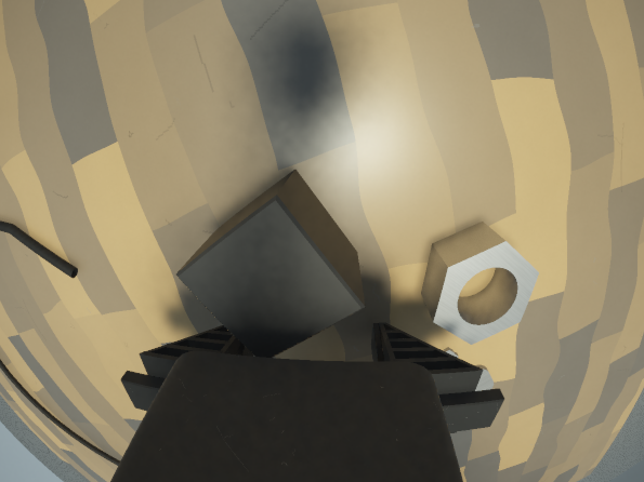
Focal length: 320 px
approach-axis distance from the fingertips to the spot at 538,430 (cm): 0.7
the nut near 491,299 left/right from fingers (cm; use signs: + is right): +7.3
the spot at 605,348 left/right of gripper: right
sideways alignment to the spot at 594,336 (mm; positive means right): +165
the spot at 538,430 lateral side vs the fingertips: right
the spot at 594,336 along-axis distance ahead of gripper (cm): 0.5
